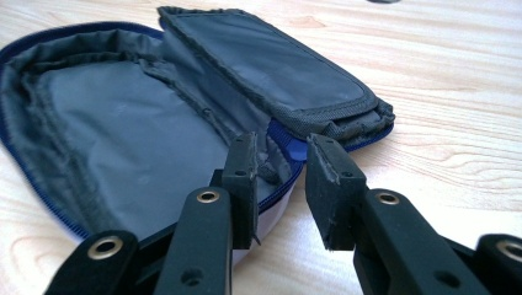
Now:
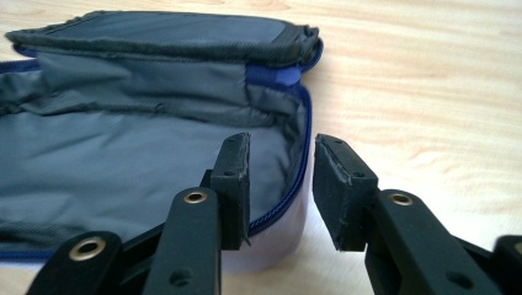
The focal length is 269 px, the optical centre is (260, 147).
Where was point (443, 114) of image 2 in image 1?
[473, 123]
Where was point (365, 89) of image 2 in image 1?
[398, 98]
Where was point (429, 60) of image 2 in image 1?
[457, 75]
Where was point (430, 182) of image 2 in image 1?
[462, 181]
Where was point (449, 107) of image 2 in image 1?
[479, 117]
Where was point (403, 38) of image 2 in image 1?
[432, 55]
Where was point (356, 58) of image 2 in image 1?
[389, 71]
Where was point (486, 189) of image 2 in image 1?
[517, 190]
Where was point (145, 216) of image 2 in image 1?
hidden
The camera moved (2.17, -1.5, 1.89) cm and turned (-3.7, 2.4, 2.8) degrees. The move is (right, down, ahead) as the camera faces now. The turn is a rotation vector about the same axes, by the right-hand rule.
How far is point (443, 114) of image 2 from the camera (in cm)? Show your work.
Same point in image 1: (473, 123)
Lens distortion: small
Corrected for the turn = (473, 123) rotated by (3.7, -2.4, -2.8) degrees = (455, 96)
Parallax in y = 96 - 114 = -18 px
Pixels from centre = 96 - 147 = -51 px
Depth = (focal length * move down - pixels from centre * move ahead) / parallax = (269 * (-1.5) - (-51) * 1.89) / (-18) = (-403.5 - (-96.39)) / (-18) = -307.11 / (-18) = 17.1 cm
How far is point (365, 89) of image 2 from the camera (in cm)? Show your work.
Same point in image 1: (398, 98)
Lens distortion: small
Corrected for the turn = (398, 98) rotated by (3.7, -2.4, -2.8) degrees = (383, 75)
Parallax in x = 383 - 365 = 18 px
Pixels from centre = 383 - 260 = 123 px
Depth = (focal length * move right - pixels from centre * move ahead) / parallax = (269 * 2.17 - 123 * 1.89) / 18 = (583.73 - 232.47) / 18 = 351.26 / 18 = 19.5 cm
